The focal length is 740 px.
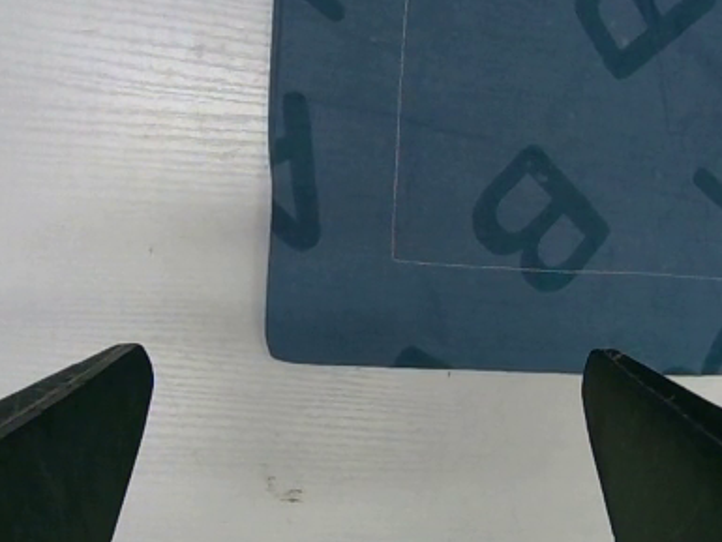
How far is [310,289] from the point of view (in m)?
0.302

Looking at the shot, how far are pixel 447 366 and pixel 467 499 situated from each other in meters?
0.063

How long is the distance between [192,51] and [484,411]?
7.55 inches

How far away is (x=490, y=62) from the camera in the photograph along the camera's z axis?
29.8 centimetres

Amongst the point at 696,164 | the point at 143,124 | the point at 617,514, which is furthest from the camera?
the point at 696,164

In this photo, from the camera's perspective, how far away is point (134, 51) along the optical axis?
0.935ft

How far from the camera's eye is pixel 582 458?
0.326m

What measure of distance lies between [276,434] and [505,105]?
167 mm

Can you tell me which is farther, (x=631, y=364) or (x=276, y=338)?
(x=276, y=338)

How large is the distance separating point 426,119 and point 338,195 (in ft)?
0.156

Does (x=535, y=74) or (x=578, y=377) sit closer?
(x=535, y=74)

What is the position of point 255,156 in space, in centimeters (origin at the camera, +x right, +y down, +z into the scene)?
(-4.2, -4.6, 29.5)

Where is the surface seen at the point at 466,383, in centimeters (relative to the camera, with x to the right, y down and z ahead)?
(4.6, 4.9, 31.6)

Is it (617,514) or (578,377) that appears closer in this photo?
(617,514)

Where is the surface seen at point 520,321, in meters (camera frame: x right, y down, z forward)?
(0.069, 0.022, 0.313)

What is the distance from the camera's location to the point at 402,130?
0.977 ft

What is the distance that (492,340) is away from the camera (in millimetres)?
313

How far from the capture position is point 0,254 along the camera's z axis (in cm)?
29.0

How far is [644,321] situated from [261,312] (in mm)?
167

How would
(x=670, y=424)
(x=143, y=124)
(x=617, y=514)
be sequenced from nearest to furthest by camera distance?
(x=670, y=424)
(x=617, y=514)
(x=143, y=124)

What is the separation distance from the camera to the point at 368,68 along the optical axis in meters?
0.293

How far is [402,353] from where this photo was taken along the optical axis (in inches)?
12.21

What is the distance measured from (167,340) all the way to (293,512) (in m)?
0.092
